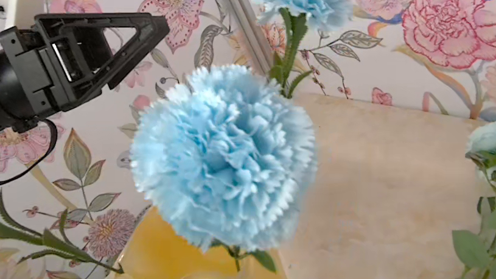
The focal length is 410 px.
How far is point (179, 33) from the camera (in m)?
0.812
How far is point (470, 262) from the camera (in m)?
0.419
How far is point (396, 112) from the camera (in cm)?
72.1
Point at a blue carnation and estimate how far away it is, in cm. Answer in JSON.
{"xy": [223, 147], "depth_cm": 17.2}
